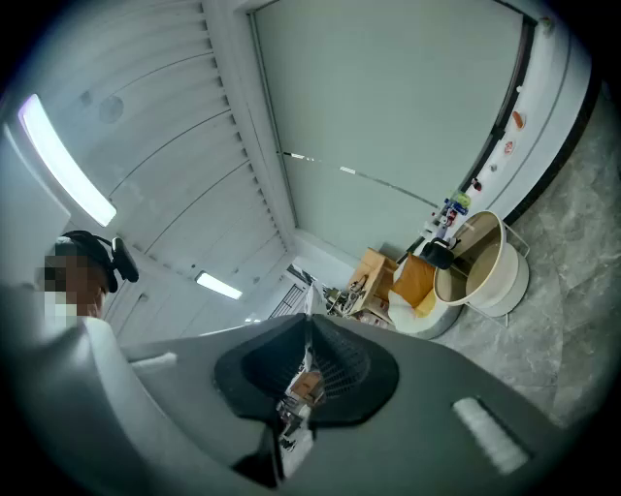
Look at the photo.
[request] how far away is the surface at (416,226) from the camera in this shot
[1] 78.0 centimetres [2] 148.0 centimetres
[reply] 2
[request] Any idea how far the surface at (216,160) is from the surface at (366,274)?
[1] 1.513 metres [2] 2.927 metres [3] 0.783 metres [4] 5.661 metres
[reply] 2
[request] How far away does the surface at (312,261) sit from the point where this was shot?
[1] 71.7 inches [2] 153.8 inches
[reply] 2
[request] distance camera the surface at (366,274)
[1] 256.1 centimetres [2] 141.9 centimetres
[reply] 1
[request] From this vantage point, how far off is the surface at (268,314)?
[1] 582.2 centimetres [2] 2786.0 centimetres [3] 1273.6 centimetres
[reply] 1
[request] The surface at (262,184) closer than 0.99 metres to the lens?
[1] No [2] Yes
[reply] 1
